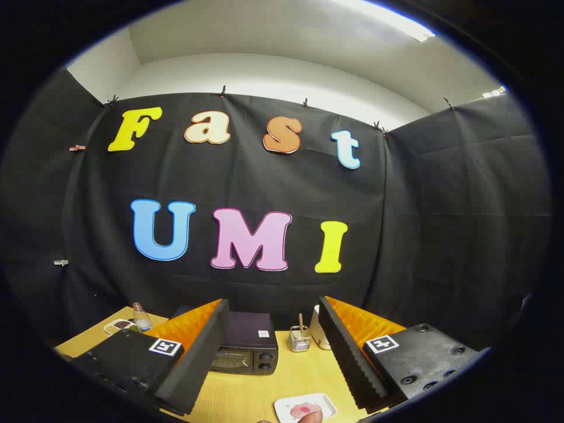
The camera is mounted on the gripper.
camera depth of the small bottle at pixel (x=141, y=317): 41.0 cm
dist the dark toaster oven at pixel (x=246, y=350) to the small bottle at pixel (x=141, y=317): 39.1 cm
the surface at (x=302, y=136) observed depth: 90.7 cm
depth reading for the dark toaster oven at pixel (x=246, y=350): 38.7 cm
the surface at (x=249, y=105) distance from lens: 84.5 cm
closest between the surface at (x=178, y=275) and the surface at (x=304, y=116): The surface at (x=178, y=275)
camera-to-surface at (x=415, y=283) distance: 77.3 cm
